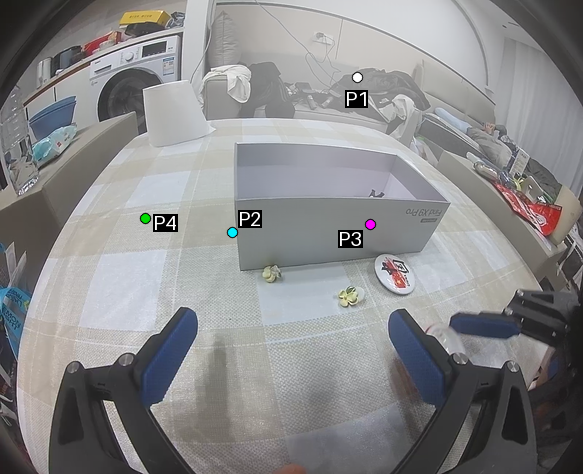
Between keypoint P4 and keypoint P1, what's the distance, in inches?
approx. 64.9 inches
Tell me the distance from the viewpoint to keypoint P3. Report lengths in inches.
approx. 6.2 inches
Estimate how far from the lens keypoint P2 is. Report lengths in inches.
approx. 7.6 inches
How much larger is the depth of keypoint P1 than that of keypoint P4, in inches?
approx. 38.9 inches
